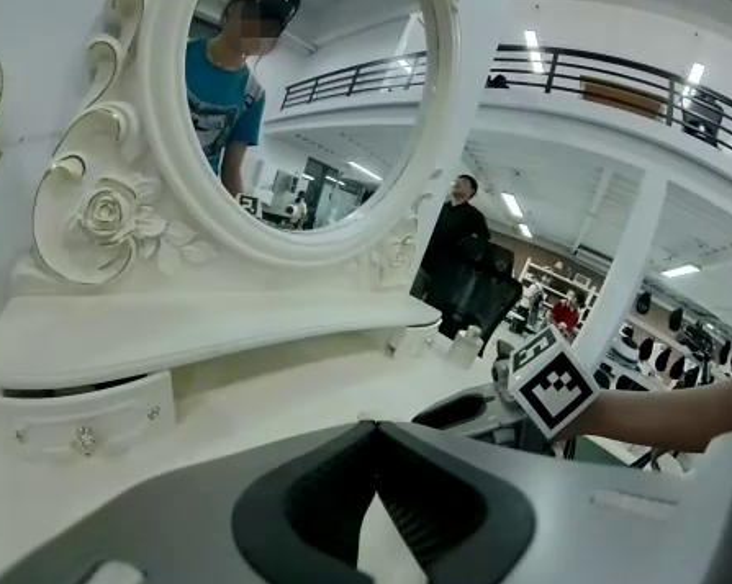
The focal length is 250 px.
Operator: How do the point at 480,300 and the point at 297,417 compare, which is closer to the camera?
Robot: point at 297,417
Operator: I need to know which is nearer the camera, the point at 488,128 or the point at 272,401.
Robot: point at 272,401
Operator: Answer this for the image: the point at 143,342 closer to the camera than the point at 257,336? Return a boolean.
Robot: True
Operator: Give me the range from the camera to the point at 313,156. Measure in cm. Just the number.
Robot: 399.8
